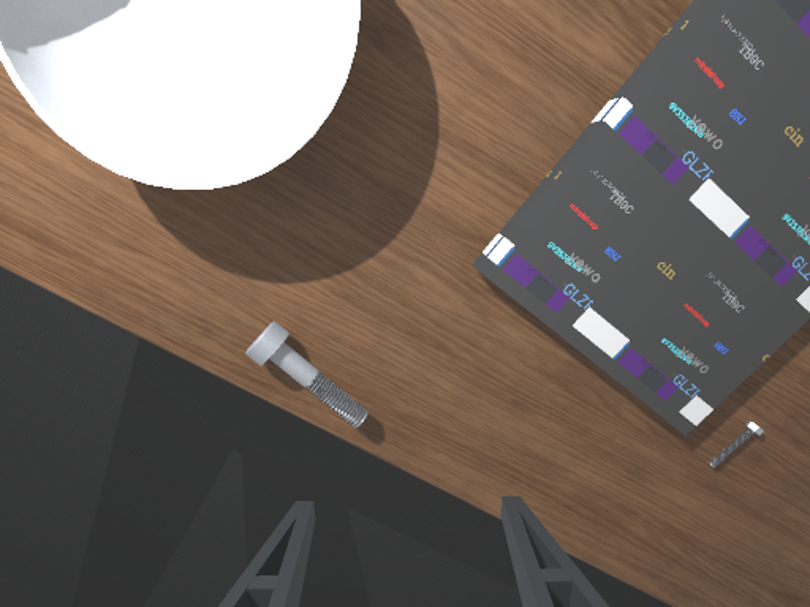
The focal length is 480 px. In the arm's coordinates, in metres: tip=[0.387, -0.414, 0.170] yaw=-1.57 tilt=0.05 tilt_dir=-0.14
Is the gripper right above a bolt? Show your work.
Bolt: pixel (304, 372)
Where the gripper would land: (401, 329)
Offset right in the picture ≈ -0.052 m
Offset up in the picture ≈ -0.016 m
Picture right, in the arm's axes = (cos(yaw), sin(yaw)) = (cos(-1.57), sin(-1.57)) = (0.001, -1.000)
Picture up, in the arm's axes = (-sin(yaw), cos(yaw)) = (1.000, 0.001)
Move = offset right × picture right + offset up × picture up = -0.052 × (0.001, -1.000) + (-0.016) × (1.000, 0.001) = (-0.016, 0.052) m
New position = tip + move = (0.387, -0.414) + (-0.016, 0.052) = (0.371, -0.362) m
Distance to move = √((-0.016)² + 0.052²) = 0.054 m
Lined up (within 0.02 m)? 0.054 ≥ 0.02, so no
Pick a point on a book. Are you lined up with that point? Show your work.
Book: pixel (679, 212)
Where the gripper would land: (401, 329)
Offset right in the picture ≈ 0.138 m
Offset up in the picture ≈ 0.063 m
Picture right, in the arm's axes = (cos(yaw), sin(yaw)) = (cos(-1.57), sin(-1.57)) = (0.001, -1.000)
Picture up, in the arm's axes = (-sin(yaw), cos(yaw)) = (1.000, 0.001)
Move = offset right × picture right + offset up × picture up = 0.138 × (0.001, -1.000) + 0.063 × (1.000, 0.001) = (0.063, -0.138) m
New position = tip + move = (0.387, -0.414) + (0.063, -0.138) = (0.450, -0.552) m
Distance to move = √(0.063² + (-0.138)²) = 0.152 m
Lined up (within 0.02 m)? 0.152 ≥ 0.02, so no
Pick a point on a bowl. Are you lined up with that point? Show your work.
Bowl: pixel (181, 79)
Where the gripper would land: (401, 329)
Offset right in the picture ≈ -0.101 m
Offset up in the picture ≈ 0.128 m
Picture right, in the arm's axes = (cos(yaw), sin(yaw)) = (cos(-1.57), sin(-1.57)) = (0.001, -1.000)
Picture up, in the arm's axes = (-sin(yaw), cos(yaw)) = (1.000, 0.001)
Move = offset right × picture right + offset up × picture up = -0.101 × (0.001, -1.000) + 0.128 × (1.000, 0.001) = (0.128, 0.101) m
New position = tip + move = (0.387, -0.414) + (0.128, 0.101) = (0.515, -0.313) m
Distance to move = √(0.128² + 0.101²) = 0.163 m
Lined up (within 0.02 m)? 0.163 ≥ 0.02, so no
